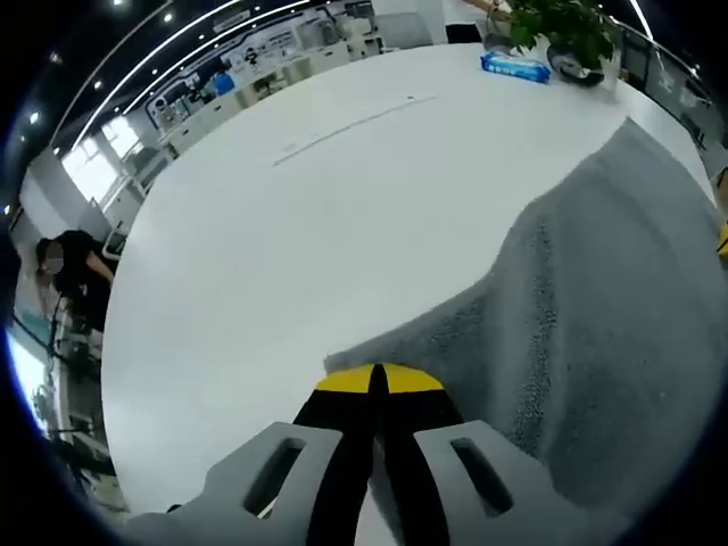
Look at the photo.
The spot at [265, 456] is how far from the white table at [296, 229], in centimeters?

18.3

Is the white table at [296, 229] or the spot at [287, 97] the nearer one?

white table at [296, 229]

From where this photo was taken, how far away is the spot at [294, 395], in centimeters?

12.8

